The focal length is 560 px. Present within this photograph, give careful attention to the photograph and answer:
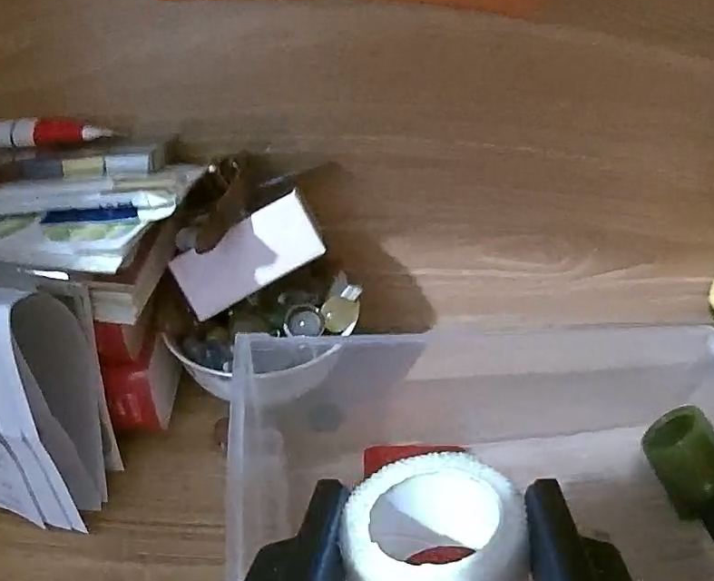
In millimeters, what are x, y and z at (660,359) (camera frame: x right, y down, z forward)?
(166, 36, 274)

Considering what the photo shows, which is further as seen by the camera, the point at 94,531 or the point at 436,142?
the point at 436,142

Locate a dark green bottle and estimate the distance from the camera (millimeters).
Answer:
(699, 486), 224 millimeters

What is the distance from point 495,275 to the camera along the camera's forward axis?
0.36 meters

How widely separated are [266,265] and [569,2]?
0.715ft

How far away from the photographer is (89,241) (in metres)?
0.20

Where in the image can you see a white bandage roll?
(433, 557)

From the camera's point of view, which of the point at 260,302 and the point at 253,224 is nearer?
the point at 253,224

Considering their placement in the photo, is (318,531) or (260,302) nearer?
(318,531)

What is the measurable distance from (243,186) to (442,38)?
0.436 feet

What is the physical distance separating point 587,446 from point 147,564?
0.800 feet

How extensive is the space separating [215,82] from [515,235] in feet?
0.68

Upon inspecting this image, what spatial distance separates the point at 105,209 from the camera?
0.22 meters

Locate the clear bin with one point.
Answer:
(258,457)

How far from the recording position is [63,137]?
0.898 feet

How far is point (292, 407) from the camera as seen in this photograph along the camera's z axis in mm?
265

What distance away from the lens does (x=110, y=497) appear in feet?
0.83

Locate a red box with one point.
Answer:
[381,462]

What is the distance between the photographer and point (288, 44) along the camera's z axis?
280 mm

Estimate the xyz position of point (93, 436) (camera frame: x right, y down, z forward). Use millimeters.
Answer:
(-130, 66, 244)

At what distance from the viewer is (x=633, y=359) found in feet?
0.89
